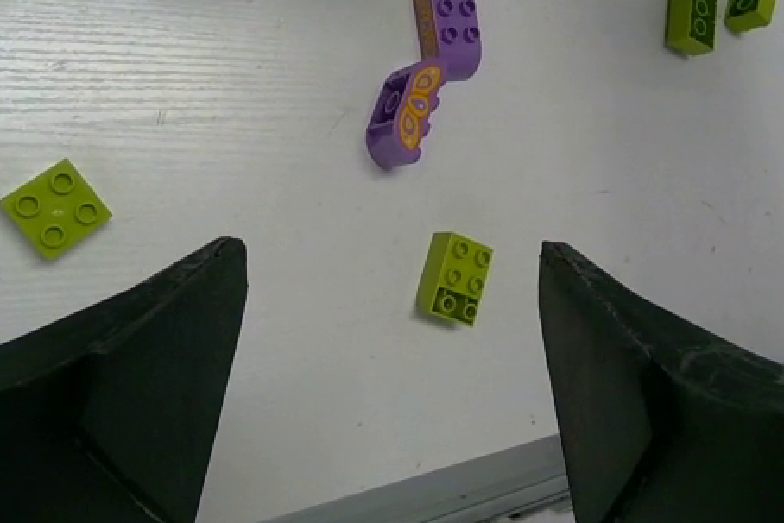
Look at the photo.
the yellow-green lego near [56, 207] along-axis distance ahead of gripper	87 mm.
